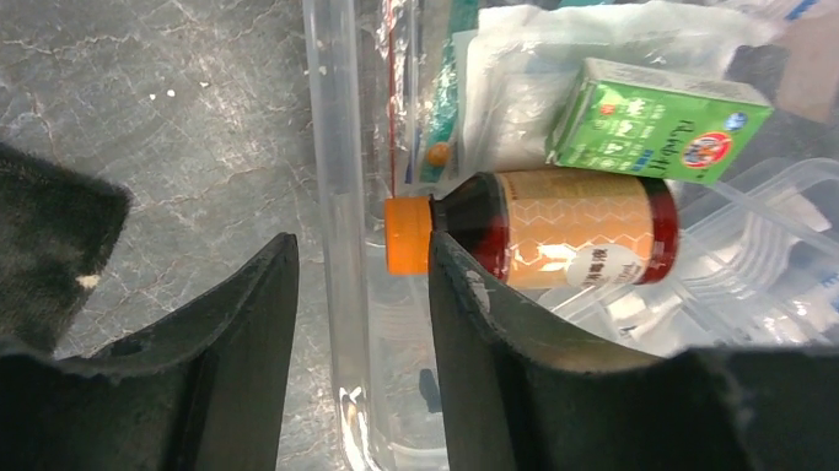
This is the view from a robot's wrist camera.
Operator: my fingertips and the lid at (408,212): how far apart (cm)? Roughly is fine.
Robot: 5
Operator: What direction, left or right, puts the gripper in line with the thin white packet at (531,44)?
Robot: right
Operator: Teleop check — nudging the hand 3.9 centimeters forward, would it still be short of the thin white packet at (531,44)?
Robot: yes
